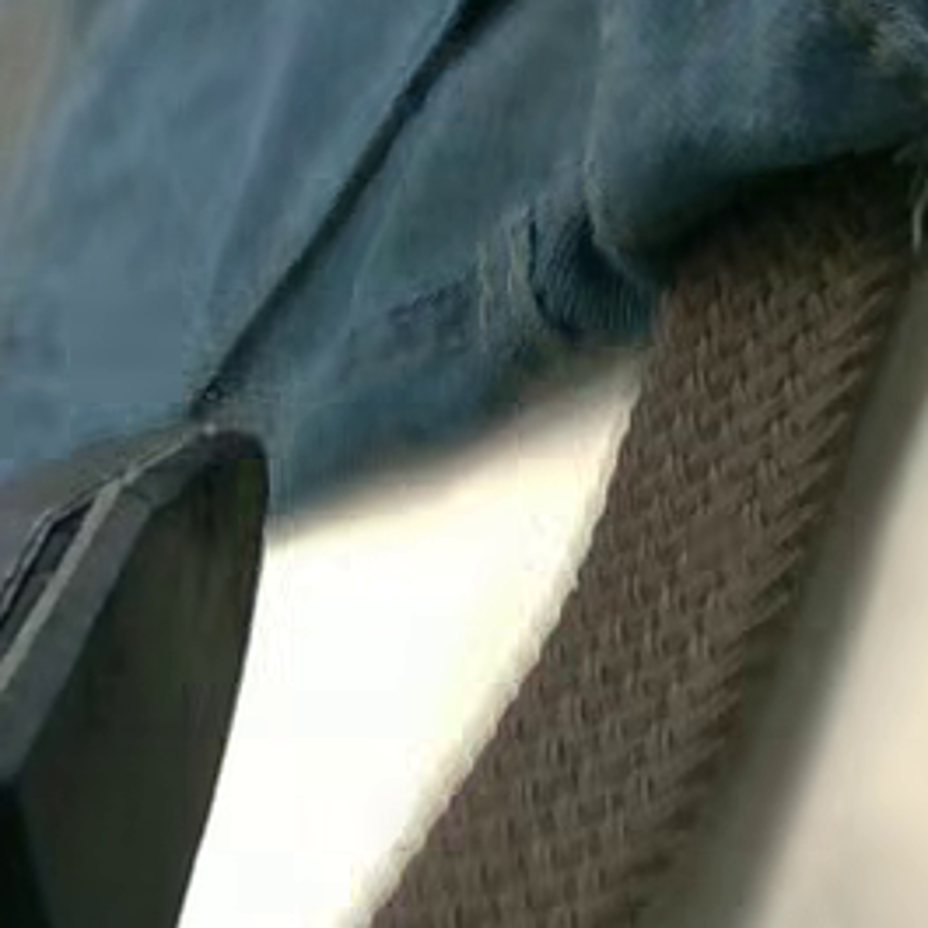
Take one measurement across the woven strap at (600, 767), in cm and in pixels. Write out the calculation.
Real span ≈ 2.3 cm
Edge pixels: (503, 719), (700, 818)
Apparent span = sqrt((700 - 503)^2 + (818 - 719)^2) = 220 px
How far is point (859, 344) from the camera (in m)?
0.14
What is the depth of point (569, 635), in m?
0.14
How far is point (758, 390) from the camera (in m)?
0.14
